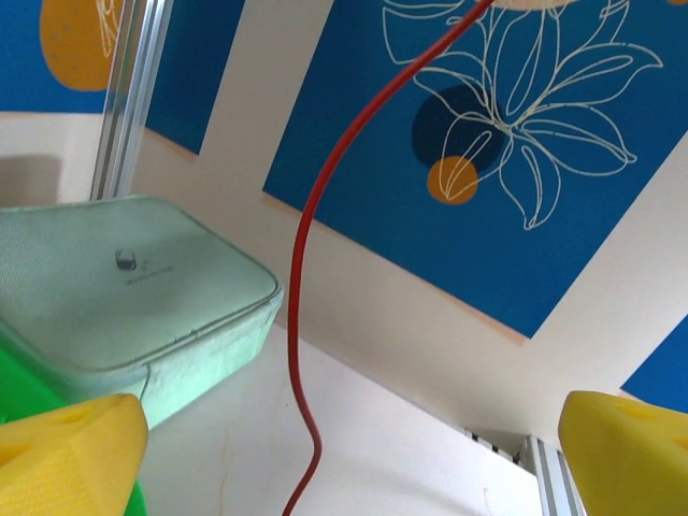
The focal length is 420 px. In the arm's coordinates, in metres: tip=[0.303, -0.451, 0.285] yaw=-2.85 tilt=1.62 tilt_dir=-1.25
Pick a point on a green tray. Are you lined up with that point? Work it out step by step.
Green tray: at (25, 397)
Going straight down, the gripper lands: below the image
Offset right in the image ≈ -0.137 m
Offset up in the image ≈ 0.121 m
Image right, in the arm's axes = (cos(yaw), sin(yaw)) = (cos(-2.85), sin(-2.85)) = (-0.958, -0.287)
Image up, in the arm's axes = (-sin(yaw), cos(yaw)) = (0.287, -0.958)
Move = offset right × image right + offset up × image up = -0.137 × (-0.958, -0.287) + 0.121 × (0.287, -0.958) = (0.166, -0.077) m
Goal = tip + move = (0.303, -0.451) + (0.166, -0.077) = (0.469, -0.528) m
Length of the move = √(0.166² + (-0.077)²) = 0.183 m
Lined up (within 0.02 m)? 0.183 ≥ 0.02, so no
